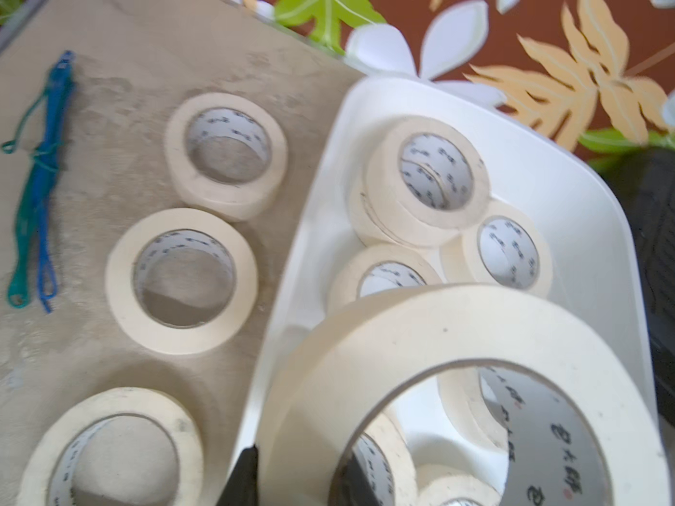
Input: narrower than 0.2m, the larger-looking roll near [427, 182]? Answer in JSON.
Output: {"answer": true}
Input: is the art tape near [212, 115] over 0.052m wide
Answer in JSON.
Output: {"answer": true}
